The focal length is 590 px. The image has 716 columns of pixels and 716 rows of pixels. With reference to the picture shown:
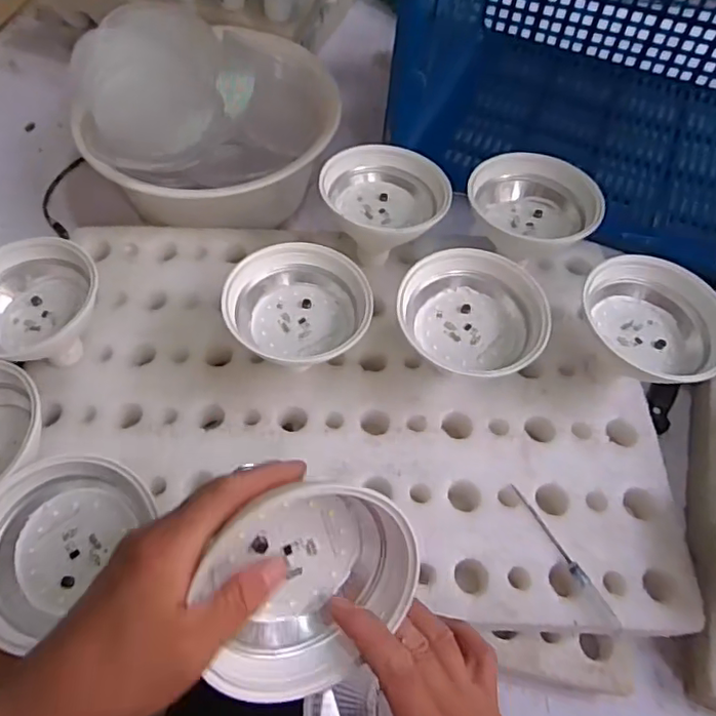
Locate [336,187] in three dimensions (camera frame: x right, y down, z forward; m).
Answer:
(-0.020, -0.154, 0.527)

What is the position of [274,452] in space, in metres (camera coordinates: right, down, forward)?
(-0.068, 0.076, 0.471)

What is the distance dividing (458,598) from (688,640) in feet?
0.682

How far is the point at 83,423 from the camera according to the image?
47.8cm

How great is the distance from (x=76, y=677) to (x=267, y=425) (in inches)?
10.79

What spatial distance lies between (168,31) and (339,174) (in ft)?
0.831

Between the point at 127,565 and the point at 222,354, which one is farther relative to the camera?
the point at 222,354

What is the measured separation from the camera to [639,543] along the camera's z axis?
0.456 metres

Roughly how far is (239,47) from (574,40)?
52.6 cm

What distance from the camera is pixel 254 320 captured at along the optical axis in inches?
18.88

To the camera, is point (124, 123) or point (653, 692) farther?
point (124, 123)

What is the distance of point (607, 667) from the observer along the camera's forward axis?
444mm

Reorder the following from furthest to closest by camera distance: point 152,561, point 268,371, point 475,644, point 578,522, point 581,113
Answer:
1. point 581,113
2. point 268,371
3. point 578,522
4. point 475,644
5. point 152,561

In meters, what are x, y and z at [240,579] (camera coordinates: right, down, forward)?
(-0.052, 0.097, 0.258)

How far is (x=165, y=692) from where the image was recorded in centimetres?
22.6

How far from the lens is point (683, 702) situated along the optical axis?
18.27 inches

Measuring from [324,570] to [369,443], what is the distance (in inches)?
6.94

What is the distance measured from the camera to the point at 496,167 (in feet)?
1.769

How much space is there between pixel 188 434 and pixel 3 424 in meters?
0.136

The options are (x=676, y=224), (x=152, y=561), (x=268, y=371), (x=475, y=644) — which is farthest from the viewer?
(x=676, y=224)

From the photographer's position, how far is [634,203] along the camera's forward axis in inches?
28.87

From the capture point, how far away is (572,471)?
48.2 centimetres

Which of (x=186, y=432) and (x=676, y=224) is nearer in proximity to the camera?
(x=186, y=432)
